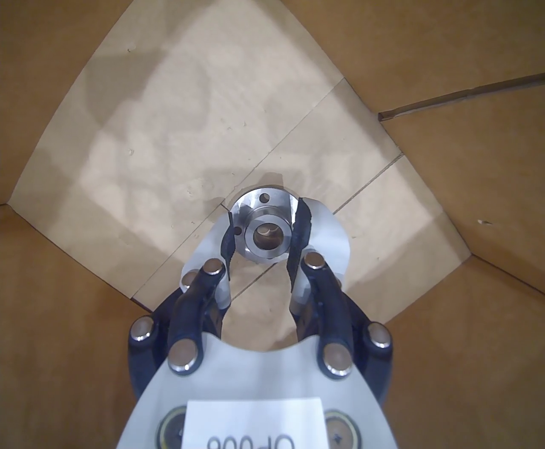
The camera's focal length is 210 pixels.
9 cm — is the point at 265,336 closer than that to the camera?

No.

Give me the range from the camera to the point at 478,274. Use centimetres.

Depth: 14.8 cm.

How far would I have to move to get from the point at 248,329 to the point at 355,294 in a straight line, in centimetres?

It comes to 9.6 cm.

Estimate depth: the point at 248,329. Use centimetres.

It's about 17.5 cm away.

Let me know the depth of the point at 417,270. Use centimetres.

Close to 16.3 cm.

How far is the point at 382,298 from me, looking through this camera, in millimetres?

It's 168 mm away.

